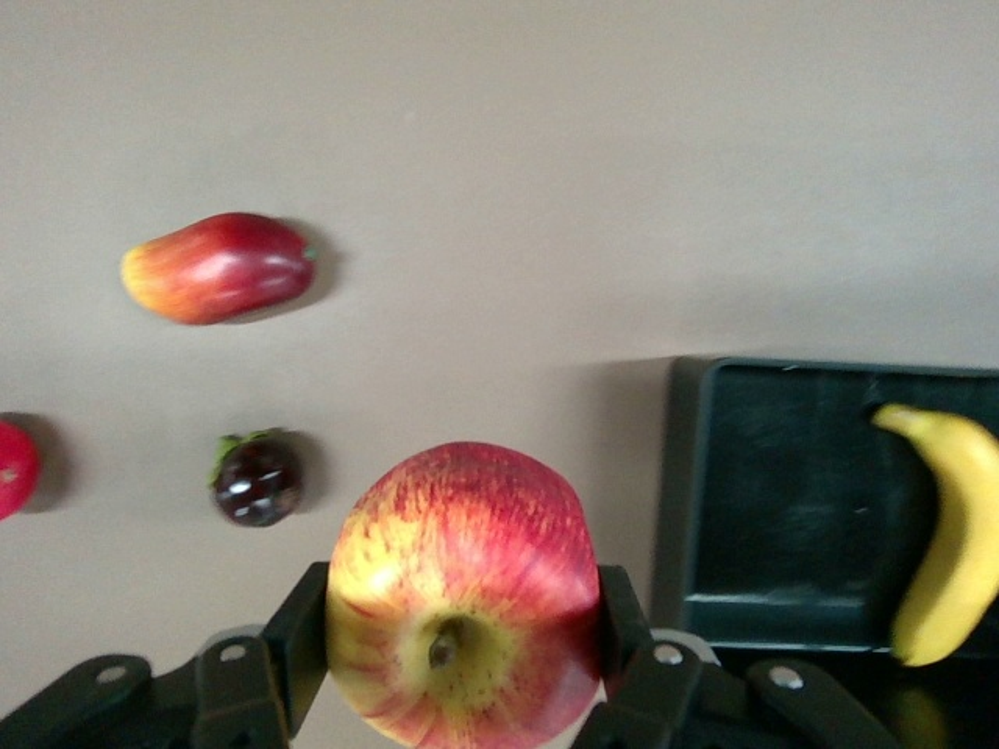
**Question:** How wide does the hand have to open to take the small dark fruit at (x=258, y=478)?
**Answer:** Somewhere near 2.2 inches.

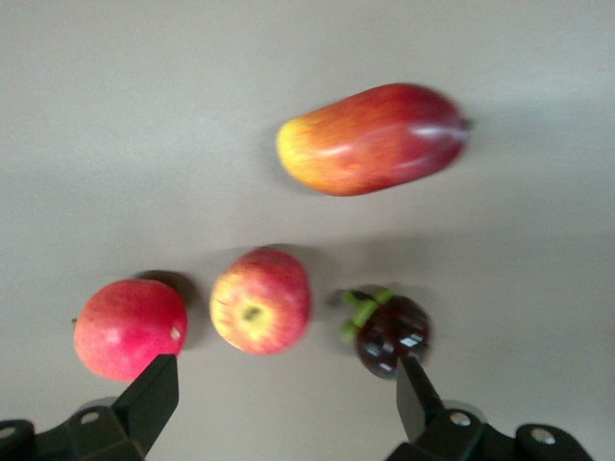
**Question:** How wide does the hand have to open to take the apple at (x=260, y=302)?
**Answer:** Somewhere near 2.9 inches.

